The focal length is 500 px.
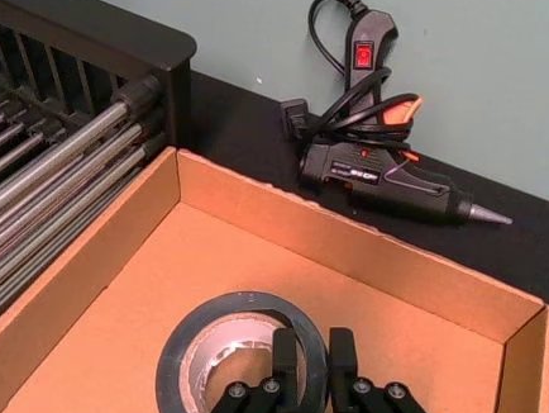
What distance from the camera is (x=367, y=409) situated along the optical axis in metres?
0.15

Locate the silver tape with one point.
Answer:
[230, 362]

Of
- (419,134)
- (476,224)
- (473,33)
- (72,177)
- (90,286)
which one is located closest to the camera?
(72,177)

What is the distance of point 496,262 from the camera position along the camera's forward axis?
0.28 metres

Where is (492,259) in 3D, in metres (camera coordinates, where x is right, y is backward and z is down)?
(0.124, -0.279, 0.030)

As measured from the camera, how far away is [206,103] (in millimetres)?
358

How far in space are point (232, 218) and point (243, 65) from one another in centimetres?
13.4

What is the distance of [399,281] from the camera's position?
0.814 ft

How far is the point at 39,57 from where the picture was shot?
11.60 inches

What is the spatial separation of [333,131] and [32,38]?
0.586ft

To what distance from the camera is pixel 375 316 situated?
0.25 m

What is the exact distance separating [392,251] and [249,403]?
4.45 inches

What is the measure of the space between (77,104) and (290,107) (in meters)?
0.13

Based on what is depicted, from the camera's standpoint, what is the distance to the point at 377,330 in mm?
244

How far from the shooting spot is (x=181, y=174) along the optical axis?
10.75 inches

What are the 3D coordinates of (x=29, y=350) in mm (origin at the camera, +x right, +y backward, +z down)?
(-101, -211, 59)

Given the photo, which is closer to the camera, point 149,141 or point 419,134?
point 149,141

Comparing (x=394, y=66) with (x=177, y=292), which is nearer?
(x=177, y=292)
